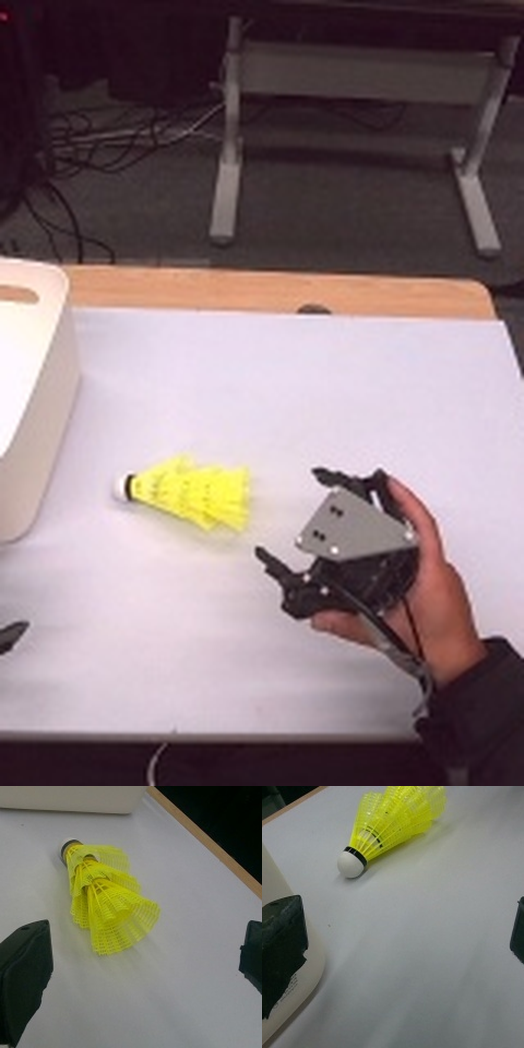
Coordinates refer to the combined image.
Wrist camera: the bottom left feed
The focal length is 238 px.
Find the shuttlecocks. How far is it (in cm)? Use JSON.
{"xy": [106, 903], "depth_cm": 18.5}
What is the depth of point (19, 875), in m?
0.23
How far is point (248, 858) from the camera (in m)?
1.60
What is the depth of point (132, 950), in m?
0.22
